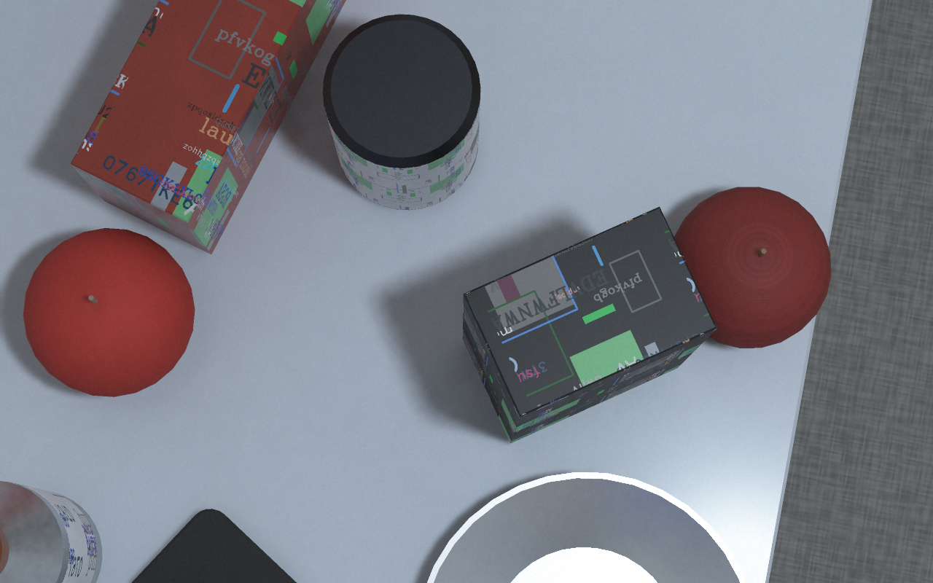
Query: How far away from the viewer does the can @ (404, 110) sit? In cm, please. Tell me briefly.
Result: 90.5 centimeters from the camera.
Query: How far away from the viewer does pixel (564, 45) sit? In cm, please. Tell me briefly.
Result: 102.3 centimeters from the camera.
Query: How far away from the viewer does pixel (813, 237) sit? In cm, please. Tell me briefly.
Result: 94.4 centimeters from the camera.
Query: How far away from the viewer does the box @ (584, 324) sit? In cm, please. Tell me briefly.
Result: 84.4 centimeters from the camera.
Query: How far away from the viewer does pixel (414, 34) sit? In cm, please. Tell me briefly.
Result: 91.0 centimeters from the camera.
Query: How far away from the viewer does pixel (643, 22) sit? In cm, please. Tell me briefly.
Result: 102.5 centimeters from the camera.
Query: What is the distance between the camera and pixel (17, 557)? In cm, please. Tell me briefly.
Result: 86.4 centimeters or so.
